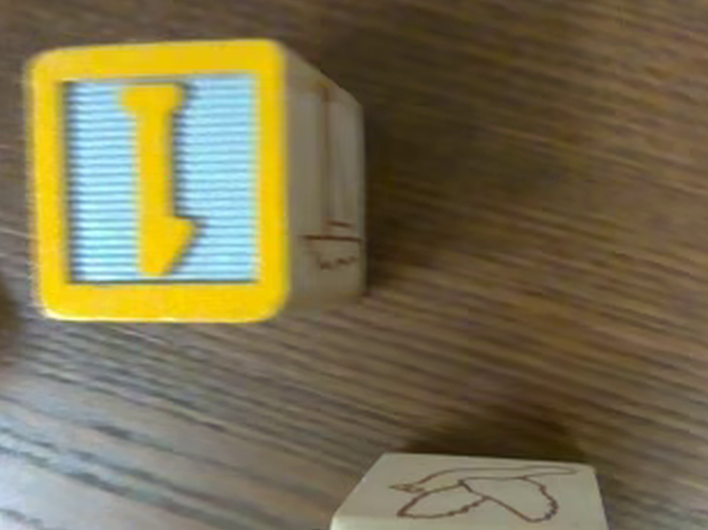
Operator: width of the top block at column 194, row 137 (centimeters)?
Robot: That'd be about 4.0 cm.
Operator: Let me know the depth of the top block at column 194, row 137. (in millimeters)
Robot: Estimated at 80 mm.
